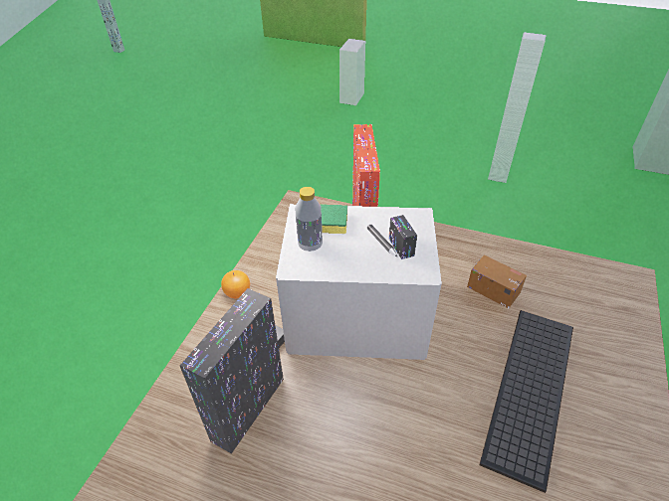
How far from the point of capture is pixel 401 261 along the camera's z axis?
107.8 cm

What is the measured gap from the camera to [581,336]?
1258mm

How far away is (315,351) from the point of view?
3.996 ft

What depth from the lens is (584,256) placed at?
145.6 cm

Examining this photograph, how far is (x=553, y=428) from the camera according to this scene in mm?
1073

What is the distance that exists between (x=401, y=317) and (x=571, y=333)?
1.515ft

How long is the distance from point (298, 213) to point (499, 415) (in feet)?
2.001

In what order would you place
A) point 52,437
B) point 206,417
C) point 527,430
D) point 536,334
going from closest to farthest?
point 206,417
point 527,430
point 536,334
point 52,437

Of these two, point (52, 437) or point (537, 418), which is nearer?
point (537, 418)

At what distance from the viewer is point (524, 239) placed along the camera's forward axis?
2.410 metres

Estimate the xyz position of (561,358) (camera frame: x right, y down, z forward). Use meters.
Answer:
(0.534, 0.254, 1.194)

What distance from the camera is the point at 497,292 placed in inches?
51.84

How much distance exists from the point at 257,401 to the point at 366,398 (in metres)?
0.245

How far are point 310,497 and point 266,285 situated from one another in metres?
0.572

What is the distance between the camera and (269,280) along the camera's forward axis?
1.406 metres

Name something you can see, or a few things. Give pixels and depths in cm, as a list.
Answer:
- bottle (309, 221): 104.5 cm
- keyboard (529, 402): 111.8 cm
- marker (381, 240): 110.7 cm
- box (496, 281): 129.8 cm

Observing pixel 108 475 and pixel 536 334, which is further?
pixel 536 334

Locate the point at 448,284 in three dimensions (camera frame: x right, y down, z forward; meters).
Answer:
(0.311, 0.094, 1.387)
